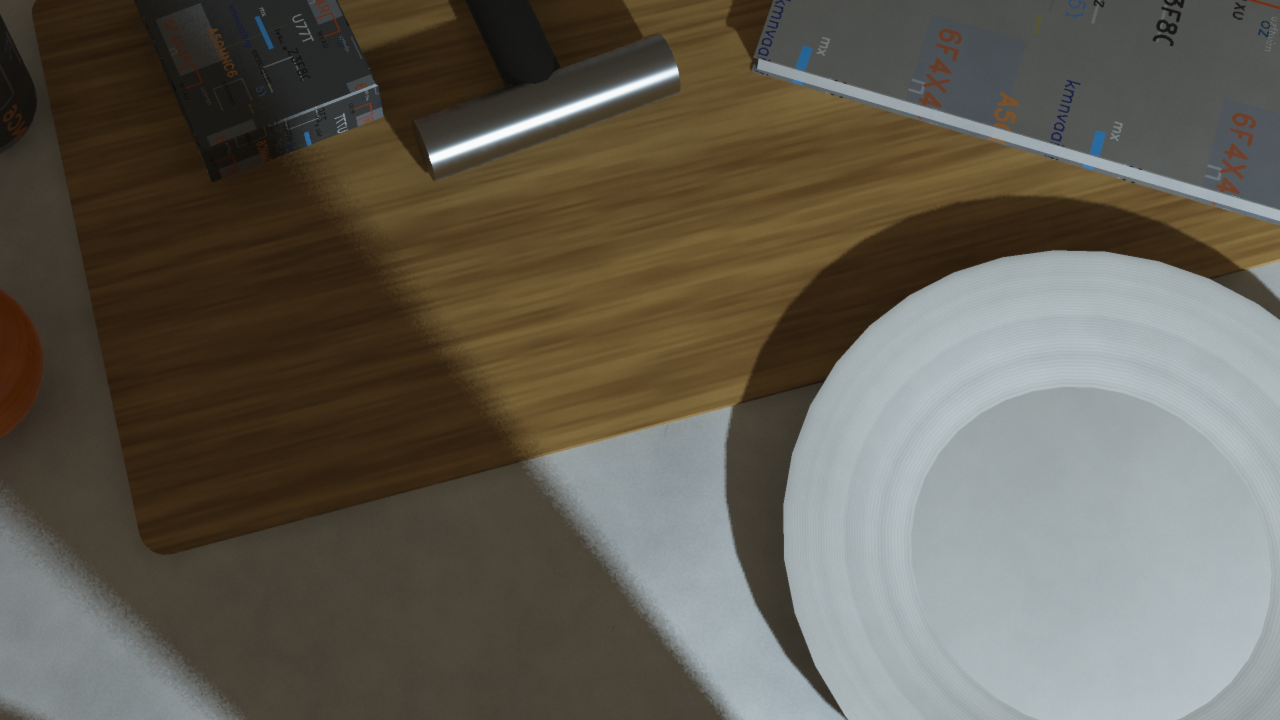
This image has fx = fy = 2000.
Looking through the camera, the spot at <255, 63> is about eighty-two centimetres away.
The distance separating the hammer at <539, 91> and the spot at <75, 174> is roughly twenty centimetres.
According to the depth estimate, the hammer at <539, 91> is eighty-two centimetres from the camera.
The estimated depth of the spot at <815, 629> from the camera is seventy-four centimetres.
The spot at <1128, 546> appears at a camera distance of seventy-eight centimetres.
